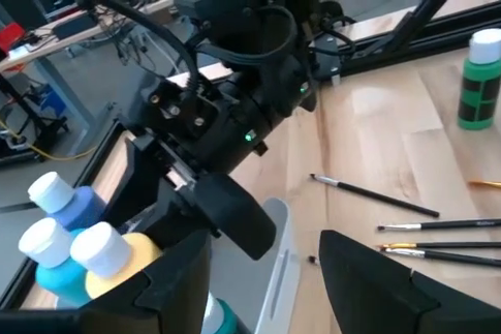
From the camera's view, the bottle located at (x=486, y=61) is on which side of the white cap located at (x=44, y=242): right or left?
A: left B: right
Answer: B
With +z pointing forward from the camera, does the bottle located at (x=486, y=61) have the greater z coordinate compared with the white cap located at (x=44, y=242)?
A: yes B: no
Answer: A
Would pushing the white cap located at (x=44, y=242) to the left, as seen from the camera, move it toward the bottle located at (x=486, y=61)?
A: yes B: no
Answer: B
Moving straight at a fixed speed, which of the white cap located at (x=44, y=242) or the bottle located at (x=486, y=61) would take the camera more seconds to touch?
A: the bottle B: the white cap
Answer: A
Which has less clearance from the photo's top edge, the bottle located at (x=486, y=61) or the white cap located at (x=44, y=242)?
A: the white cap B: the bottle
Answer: B
